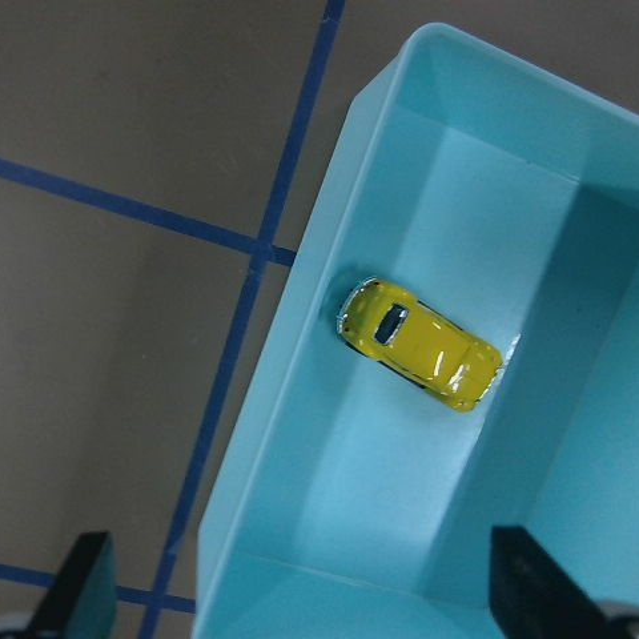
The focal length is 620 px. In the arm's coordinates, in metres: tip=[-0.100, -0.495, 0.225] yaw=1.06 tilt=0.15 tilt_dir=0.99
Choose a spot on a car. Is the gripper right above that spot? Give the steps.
Car: at (384, 320)
Spot straight below the gripper: (217, 369)
Gap right in the image ~ 0.096 m
Gap up in the image ~ 0.031 m
Image right, in the arm's axes = (cos(yaw), sin(yaw)) = (cos(1.06), sin(1.06)) = (0.489, 0.872)
Image up, in the arm's axes = (-sin(yaw), cos(yaw)) = (-0.872, 0.489)
Move = gap right * image right + gap up * image up = 0.096 * (0.489, 0.872) + 0.031 * (-0.872, 0.489) = (0.020, 0.099) m
New position = tip + move = (-0.100, -0.495) + (0.020, 0.099) = (-0.080, -0.396) m
Length of the move = sqrt(0.020**2 + 0.099**2) = 0.101 m
Lined up (within 0.02 m)? 0.101 >= 0.02, so no
